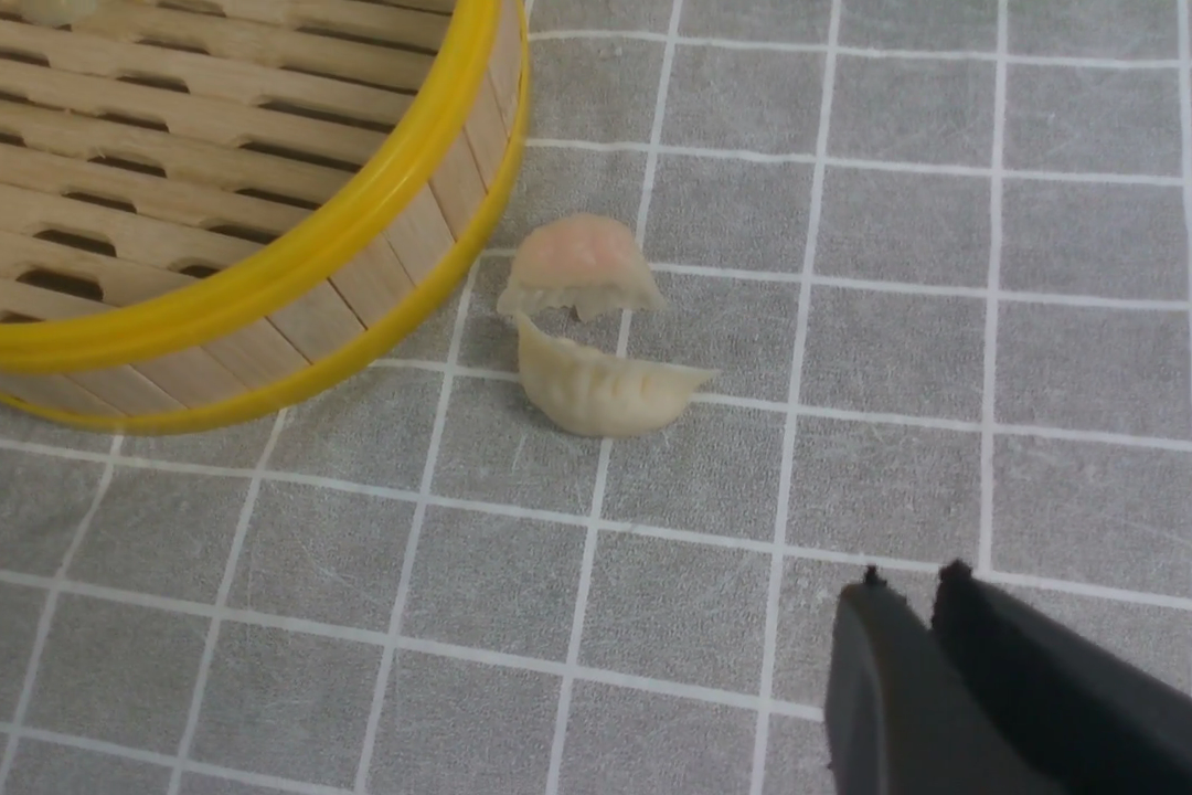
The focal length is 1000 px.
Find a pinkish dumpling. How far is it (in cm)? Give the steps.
Position in the image: (577, 266)
Edges: (509, 279), (643, 258)
Span in the image = sqrt((643 - 509)**2 + (279 - 258)**2) = 136 px
Real span ~ 3.9 cm
Depth = focal length * real span / span in the image = 1000 * 3.9 / 136 = 28.7 cm
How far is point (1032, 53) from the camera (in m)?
0.298
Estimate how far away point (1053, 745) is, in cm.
8.2
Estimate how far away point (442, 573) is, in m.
0.274
